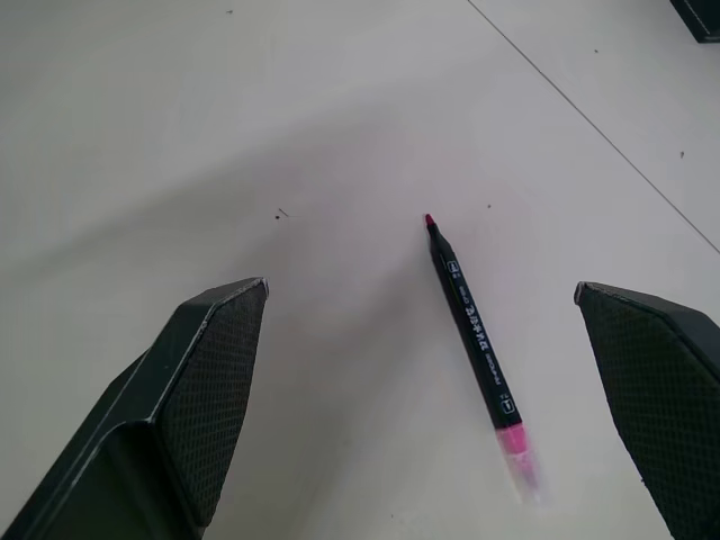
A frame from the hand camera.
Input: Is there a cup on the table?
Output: No
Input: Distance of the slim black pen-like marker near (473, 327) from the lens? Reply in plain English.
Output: 207 mm from the camera.
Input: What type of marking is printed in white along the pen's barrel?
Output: Text
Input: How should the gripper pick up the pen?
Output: Grip it gently around the middle of the barrel, keeping clear of the exposed tip.
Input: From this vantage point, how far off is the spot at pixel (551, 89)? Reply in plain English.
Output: Depth: 310 mm.
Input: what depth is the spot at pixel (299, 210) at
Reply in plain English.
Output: Close to 216 mm.
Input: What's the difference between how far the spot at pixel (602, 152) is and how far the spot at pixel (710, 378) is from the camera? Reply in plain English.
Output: By about 238 mm.
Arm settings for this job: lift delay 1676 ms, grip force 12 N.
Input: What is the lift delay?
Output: The lift delay is 1676 ms.
